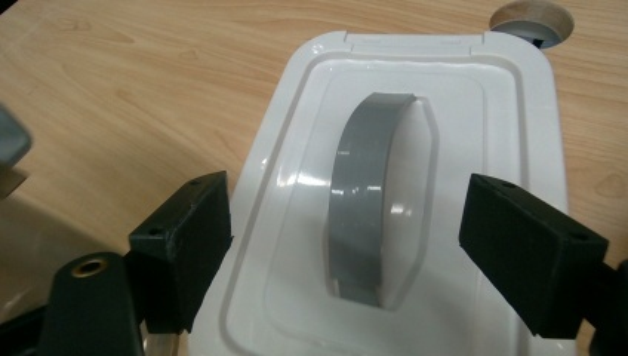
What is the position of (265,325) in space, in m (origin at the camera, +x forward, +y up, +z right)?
(0.165, -0.076, -0.024)

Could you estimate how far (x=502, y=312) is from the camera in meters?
0.146

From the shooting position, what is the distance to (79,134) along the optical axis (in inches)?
10.33

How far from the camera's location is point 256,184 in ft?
0.640

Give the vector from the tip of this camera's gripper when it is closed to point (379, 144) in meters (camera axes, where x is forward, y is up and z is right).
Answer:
(0.030, 0.021, 0.021)

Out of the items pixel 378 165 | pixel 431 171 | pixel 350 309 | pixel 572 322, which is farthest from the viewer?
pixel 431 171

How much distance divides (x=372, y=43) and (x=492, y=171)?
119 millimetres

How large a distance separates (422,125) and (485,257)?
124 mm

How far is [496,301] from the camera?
0.149 m

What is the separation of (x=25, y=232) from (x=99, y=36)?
0.680 ft

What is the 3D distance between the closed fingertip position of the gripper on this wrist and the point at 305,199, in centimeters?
8.2

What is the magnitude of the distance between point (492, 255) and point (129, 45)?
34.8 centimetres

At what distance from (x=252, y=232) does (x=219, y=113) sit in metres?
0.101

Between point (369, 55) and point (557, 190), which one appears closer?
point (557, 190)

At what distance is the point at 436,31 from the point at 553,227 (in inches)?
8.12

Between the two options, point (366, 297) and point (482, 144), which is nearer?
point (366, 297)

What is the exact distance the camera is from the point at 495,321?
145mm

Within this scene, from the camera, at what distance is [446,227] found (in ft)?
0.554

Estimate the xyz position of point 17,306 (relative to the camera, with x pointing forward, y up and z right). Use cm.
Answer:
(20.0, -8.0, -18.5)

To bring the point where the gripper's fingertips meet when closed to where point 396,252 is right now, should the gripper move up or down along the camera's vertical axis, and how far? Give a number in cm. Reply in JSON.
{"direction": "down", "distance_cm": 3.3}

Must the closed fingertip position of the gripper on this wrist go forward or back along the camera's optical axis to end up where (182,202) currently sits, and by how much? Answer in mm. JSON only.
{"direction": "back", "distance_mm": 34}

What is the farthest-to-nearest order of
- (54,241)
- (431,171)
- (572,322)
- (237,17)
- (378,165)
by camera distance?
(237,17), (54,241), (431,171), (378,165), (572,322)

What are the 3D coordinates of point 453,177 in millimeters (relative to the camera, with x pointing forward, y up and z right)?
(181, 0, 79)

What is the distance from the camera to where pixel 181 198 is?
0.081m

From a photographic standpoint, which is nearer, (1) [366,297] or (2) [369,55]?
(1) [366,297]

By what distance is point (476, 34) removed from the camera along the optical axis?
0.210 m

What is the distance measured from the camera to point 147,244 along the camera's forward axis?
6.5 centimetres
